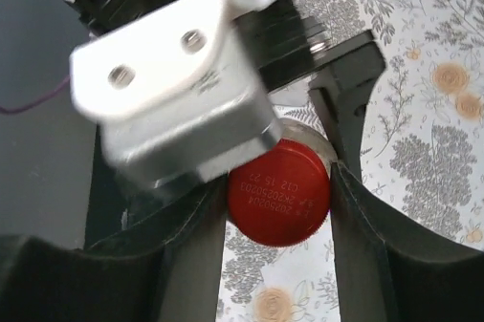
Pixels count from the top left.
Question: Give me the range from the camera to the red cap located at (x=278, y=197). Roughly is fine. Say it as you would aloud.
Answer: Fourteen centimetres.

